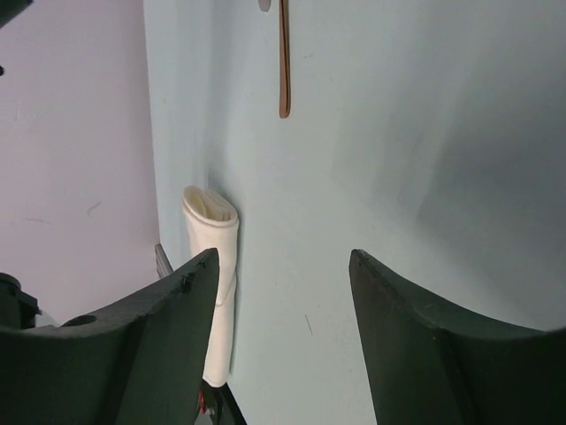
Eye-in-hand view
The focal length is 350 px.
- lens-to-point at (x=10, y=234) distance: 63.1cm
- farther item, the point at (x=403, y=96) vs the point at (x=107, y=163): the point at (x=107, y=163)
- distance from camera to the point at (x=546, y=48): 10.9cm
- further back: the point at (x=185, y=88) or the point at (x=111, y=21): the point at (x=111, y=21)
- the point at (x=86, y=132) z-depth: 61.4cm
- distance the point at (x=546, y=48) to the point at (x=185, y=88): 39.3cm
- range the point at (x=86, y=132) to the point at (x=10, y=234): 23.8cm
